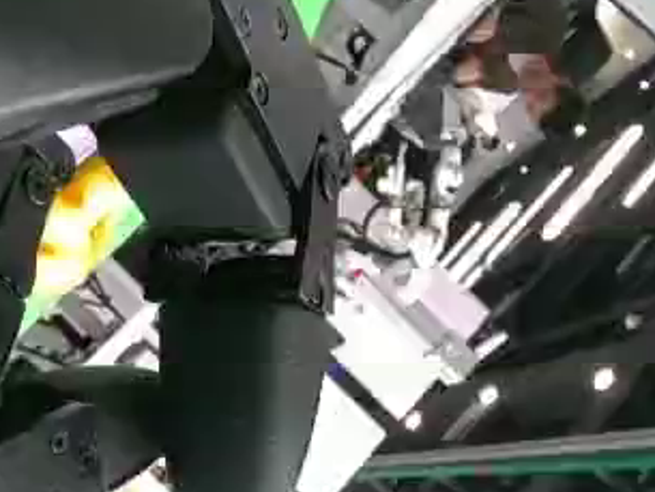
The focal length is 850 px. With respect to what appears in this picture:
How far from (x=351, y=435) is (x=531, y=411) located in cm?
197.8

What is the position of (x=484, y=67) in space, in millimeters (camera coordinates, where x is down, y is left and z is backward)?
(-698, -605, -3458)

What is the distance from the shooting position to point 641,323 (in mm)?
4885

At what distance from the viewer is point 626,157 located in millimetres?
5919

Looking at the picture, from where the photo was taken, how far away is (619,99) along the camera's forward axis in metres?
6.109

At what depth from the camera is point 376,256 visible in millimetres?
3401

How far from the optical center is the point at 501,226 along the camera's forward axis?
19.393ft

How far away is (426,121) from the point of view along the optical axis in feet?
10.873

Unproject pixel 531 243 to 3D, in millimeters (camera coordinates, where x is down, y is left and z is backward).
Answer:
(-7, -1361, -5926)

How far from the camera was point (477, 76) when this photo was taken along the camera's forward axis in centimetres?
345.5

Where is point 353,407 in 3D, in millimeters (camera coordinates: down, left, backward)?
(707, -108, -3702)

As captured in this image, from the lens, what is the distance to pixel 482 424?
5.520m

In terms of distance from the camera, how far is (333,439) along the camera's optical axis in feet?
12.003
